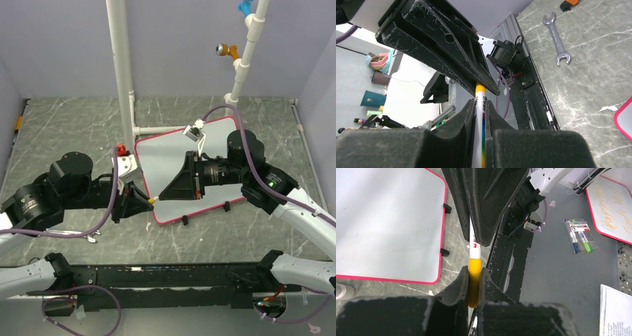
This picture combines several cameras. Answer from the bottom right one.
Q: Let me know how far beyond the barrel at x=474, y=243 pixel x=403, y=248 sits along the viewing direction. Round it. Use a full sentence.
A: The front-to-back separation from the barrel at x=474, y=243 back to pixel x=403, y=248 is 23 centimetres.
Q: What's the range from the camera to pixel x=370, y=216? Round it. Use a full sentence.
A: In this image, the depth of pixel x=370, y=216 is roughly 32 centimetres.
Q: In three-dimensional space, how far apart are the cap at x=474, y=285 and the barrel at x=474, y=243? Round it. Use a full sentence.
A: distance from the cap at x=474, y=285 to the barrel at x=474, y=243 is roughly 4 centimetres
